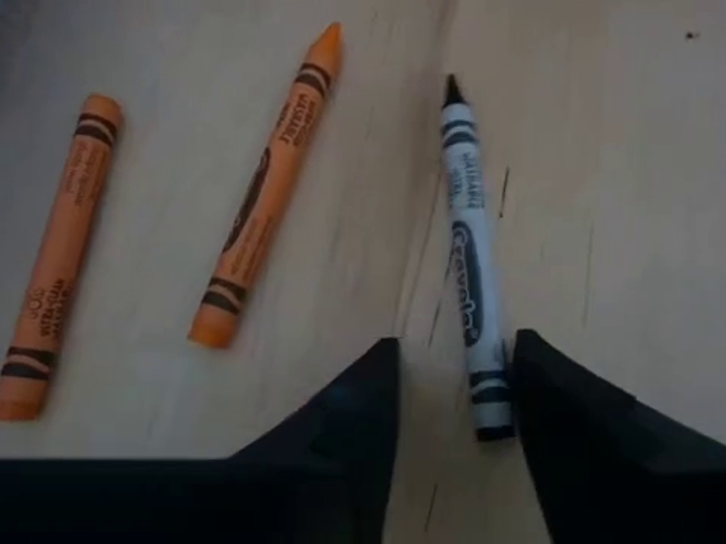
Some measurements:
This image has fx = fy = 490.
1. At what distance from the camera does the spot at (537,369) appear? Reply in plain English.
Along the camera's viewing axis, the spot at (537,369) is 85 millimetres out.
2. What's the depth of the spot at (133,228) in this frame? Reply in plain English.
Seen from the camera, the spot at (133,228) lies at a depth of 123 millimetres.
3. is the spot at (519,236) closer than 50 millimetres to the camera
No
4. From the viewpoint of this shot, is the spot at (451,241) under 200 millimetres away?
Yes
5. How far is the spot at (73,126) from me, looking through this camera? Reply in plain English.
From the viewpoint of this photo, the spot at (73,126) is 134 millimetres away.
